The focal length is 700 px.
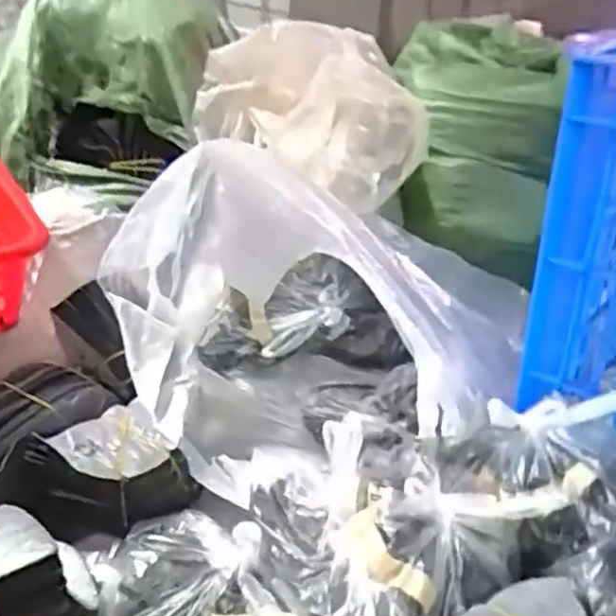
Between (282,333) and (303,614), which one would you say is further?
(282,333)

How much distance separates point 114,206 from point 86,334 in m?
0.263

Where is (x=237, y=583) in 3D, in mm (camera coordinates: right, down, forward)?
(-58, 228, 574)

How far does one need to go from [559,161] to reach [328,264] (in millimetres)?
330

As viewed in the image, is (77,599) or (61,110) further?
(61,110)

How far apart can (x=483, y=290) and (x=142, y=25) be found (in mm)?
638

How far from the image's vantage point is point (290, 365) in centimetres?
90.2

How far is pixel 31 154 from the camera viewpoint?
3.446 ft

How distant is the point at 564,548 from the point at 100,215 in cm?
71.2

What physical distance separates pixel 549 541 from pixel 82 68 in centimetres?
95.2

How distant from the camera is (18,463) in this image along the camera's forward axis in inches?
26.11

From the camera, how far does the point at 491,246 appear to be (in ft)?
3.390

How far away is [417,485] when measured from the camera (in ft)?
1.933

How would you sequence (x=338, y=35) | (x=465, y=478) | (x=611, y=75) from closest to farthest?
(x=611, y=75), (x=465, y=478), (x=338, y=35)

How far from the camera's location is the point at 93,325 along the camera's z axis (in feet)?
2.563

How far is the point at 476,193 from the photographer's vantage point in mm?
1003

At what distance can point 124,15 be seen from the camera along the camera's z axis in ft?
3.616

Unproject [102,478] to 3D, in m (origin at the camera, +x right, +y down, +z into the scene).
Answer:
(-0.188, 0.156, 0.642)

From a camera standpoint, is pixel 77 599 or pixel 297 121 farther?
pixel 297 121

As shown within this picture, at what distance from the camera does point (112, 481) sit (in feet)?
2.105

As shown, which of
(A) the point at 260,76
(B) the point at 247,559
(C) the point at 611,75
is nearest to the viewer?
(C) the point at 611,75

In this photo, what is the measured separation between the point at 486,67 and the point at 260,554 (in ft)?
2.530

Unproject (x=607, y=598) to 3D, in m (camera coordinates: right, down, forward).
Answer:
(0.228, 0.222, 0.524)
